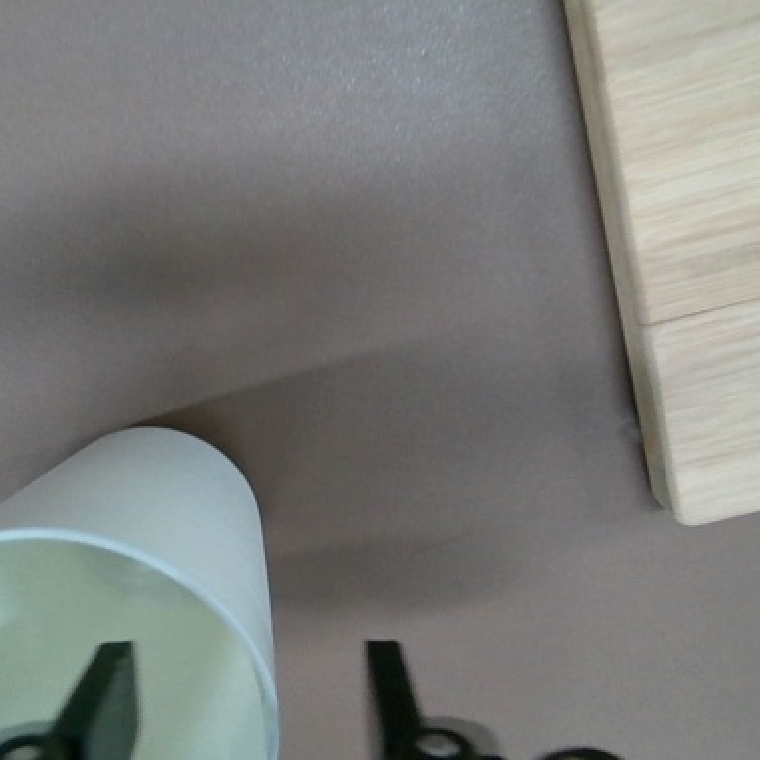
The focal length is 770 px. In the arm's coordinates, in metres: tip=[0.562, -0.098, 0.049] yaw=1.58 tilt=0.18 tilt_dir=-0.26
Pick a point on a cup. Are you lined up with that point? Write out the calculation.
Cup: at (132, 542)
Spot straight below the gripper: (248, 677)
Offset right in the picture ≈ -0.016 m
Offset up in the picture ≈ 0.044 m
Picture right, in the arm's axes = (cos(yaw), sin(yaw)) = (cos(1.58), sin(1.58)) = (-0.009, 1.000)
Picture up, in the arm's axes = (-sin(yaw), cos(yaw)) = (-1.000, -0.009)
Move = offset right * picture right + offset up * picture up = -0.016 * (-0.009, 1.000) + 0.044 * (-1.000, -0.009) = (-0.044, -0.016) m
New position = tip + move = (0.562, -0.098) + (-0.044, -0.016) = (0.518, -0.114) m
Length of the move = sqrt((-0.044)^2 + (-0.016)^2) = 0.047 m
Lined up (within 0.02 m)? 0.047 >= 0.02, so no
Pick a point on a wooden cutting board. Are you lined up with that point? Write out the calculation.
Wooden cutting board: at (753, 50)
Spot straight below the gripper: (248, 677)
Offset right in the picture ≈ 0.106 m
Offset up in the picture ≈ 0.127 m
Picture right, in the arm's axes = (cos(yaw), sin(yaw)) = (cos(1.58), sin(1.58)) = (-0.009, 1.000)
Picture up, in the arm's axes = (-sin(yaw), cos(yaw)) = (-1.000, -0.009)
Move = offset right * picture right + offset up * picture up = 0.106 * (-0.009, 1.000) + 0.127 * (-1.000, -0.009) = (-0.128, 0.105) m
New position = tip + move = (0.562, -0.098) + (-0.128, 0.105) = (0.434, 0.007) m
Length of the move = sqrt((-0.128)^2 + 0.105^2) = 0.166 m
Lined up (within 0.02 m)? 0.166 >= 0.02, so no
